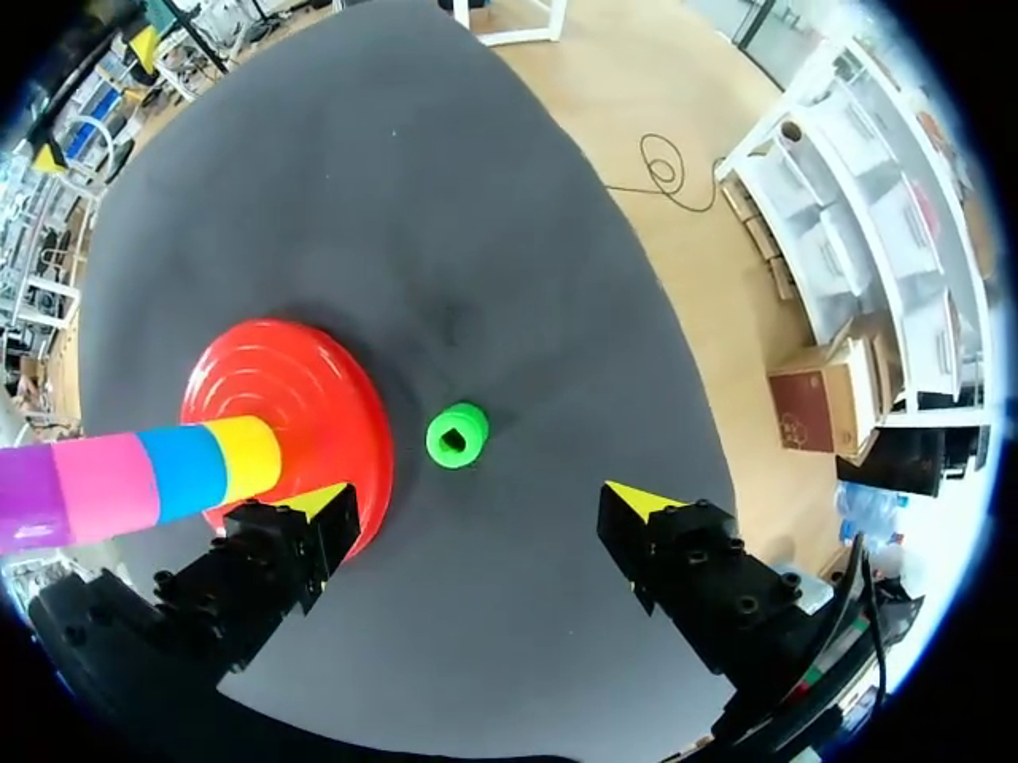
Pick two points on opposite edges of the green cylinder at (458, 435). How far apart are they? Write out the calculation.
Physical span: about 2.5 cm
Edges: (438, 415), (479, 457)
Apparent span = sqrt((479 - 438)^2 + (457 - 415)^2) = 59 px
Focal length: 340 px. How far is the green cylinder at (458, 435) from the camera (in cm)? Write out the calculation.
Depth = focal length * physical span / apparent span = 340 * 2.5 / 59 = 14.4 cm
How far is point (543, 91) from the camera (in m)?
1.024
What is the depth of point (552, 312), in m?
0.190
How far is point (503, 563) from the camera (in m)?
0.180
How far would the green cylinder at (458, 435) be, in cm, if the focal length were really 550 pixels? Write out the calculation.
Depth = focal length * physical span / apparent span = 550 * 2.5 / 59 = 23.3 cm
